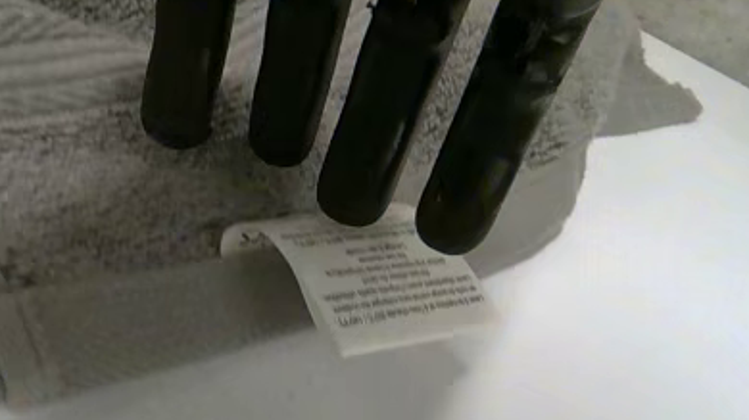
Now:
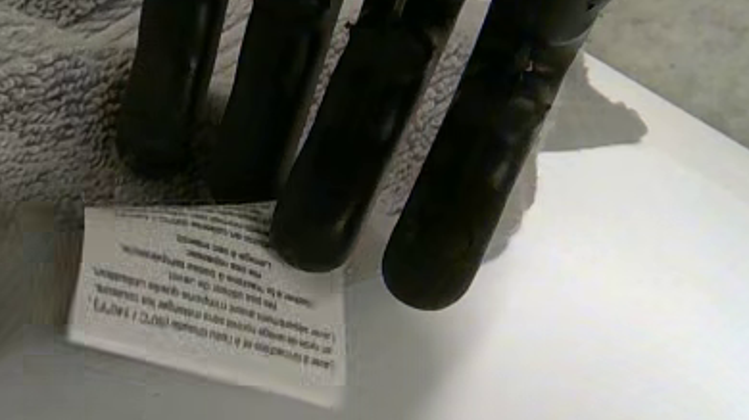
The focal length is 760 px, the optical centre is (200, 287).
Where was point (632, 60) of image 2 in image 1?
[686, 35]
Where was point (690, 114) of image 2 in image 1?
[746, 86]
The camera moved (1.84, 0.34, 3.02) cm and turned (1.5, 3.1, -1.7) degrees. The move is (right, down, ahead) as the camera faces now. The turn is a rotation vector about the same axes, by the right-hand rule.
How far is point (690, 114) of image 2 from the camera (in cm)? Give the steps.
In image 1: (746, 86)
Lens distortion: too large to triangulate
Depth by eye ≈ 50.5 cm
